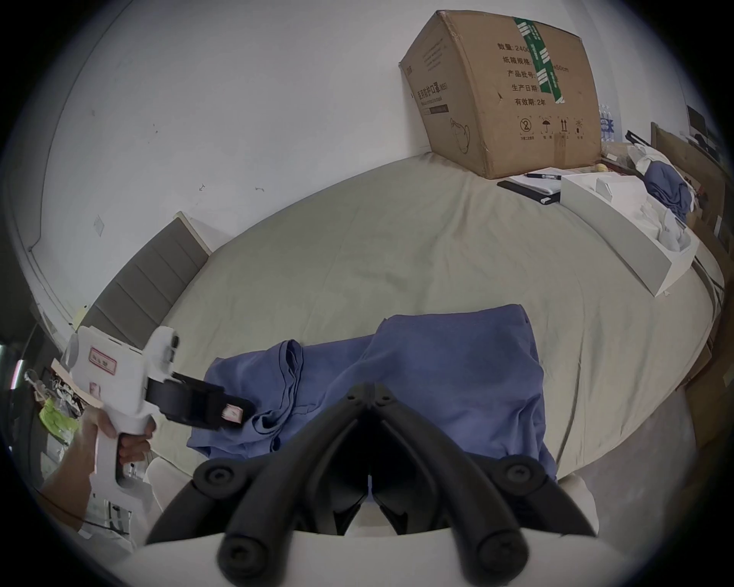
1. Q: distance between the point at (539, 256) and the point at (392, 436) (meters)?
Approximately 0.320 meters.
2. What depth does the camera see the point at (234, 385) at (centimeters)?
Approximately 25.0 centimeters.
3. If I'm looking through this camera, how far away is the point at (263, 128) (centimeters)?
Approximately 80.2 centimeters.
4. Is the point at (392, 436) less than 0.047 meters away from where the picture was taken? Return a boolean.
False
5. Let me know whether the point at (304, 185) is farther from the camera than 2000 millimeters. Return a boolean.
False
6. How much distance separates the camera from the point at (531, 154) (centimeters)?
Approximately 40.8 centimeters.
